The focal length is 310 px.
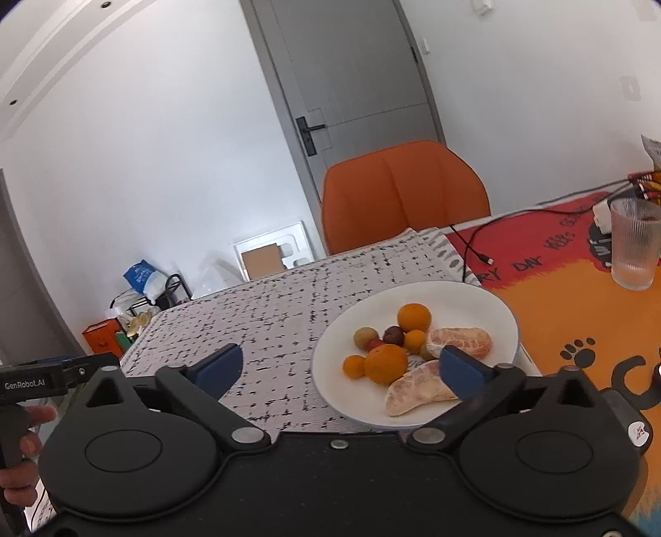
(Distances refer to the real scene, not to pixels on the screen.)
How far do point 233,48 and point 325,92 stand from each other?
63.5cm

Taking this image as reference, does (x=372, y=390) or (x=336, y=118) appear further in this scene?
(x=336, y=118)

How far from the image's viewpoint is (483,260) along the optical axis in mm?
439

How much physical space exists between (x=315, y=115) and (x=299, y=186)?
16.96 inches

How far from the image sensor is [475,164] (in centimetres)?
135.4

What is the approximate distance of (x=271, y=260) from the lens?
72.99 inches

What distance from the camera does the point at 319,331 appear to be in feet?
1.34

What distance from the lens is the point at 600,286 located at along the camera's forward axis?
0.964 feet

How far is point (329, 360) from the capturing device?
311mm

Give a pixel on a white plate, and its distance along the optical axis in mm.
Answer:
[487, 305], 297 mm

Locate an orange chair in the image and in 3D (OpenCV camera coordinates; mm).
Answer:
[404,190], at (187, -237, 853)

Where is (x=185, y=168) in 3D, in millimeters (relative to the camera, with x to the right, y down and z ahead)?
(-951, -642, 1661)

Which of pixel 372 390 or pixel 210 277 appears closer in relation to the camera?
pixel 372 390

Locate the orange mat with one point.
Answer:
[578,314]

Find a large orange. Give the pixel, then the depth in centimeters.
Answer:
(386, 363), 27.4 centimeters

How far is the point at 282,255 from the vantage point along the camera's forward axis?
74.05 inches

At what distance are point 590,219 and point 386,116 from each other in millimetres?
1402

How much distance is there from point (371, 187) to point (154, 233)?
1667mm

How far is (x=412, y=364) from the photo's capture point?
0.30m

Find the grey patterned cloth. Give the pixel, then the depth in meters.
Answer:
[281, 314], 0.478 meters

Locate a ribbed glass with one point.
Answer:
[633,244]

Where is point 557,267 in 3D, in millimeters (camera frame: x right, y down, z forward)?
(314, -7, 363)

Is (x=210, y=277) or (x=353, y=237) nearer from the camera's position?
(x=353, y=237)
